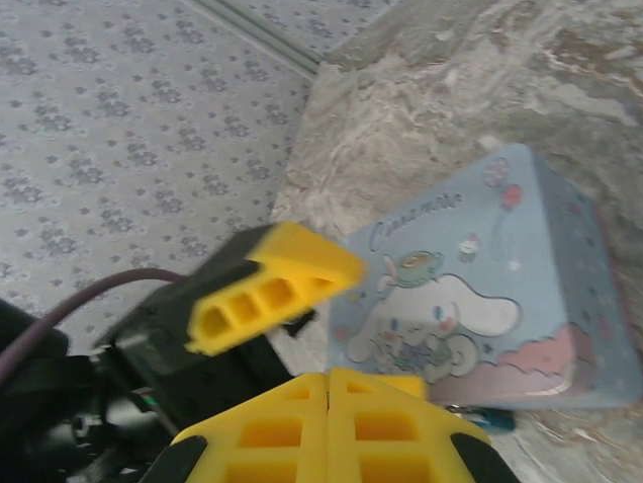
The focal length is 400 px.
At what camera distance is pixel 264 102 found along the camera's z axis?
0.754 metres

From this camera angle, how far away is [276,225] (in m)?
0.151

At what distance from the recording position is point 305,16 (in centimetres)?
67.7

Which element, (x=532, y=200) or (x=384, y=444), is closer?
(x=384, y=444)

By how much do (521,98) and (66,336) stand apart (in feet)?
1.147

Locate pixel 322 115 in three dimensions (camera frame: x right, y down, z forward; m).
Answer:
(0.001, -0.205, 0.647)

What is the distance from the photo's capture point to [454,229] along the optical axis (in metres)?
0.227

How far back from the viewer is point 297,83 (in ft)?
2.584

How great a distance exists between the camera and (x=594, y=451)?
0.201 meters

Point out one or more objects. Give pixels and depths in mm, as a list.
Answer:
- cartoon-printed tin (473, 272): 207 mm
- tiny teal padlock (486, 418): 228 mm

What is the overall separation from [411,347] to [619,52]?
0.237 meters

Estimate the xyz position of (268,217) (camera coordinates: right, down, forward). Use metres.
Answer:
(-0.103, -0.047, 0.770)

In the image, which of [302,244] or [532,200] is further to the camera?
[532,200]

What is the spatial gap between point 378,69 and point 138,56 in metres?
0.403

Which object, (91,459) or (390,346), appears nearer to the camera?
(91,459)

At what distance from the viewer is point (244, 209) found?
0.740 metres

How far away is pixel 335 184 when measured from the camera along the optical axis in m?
0.532

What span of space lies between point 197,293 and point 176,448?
7.1 cm
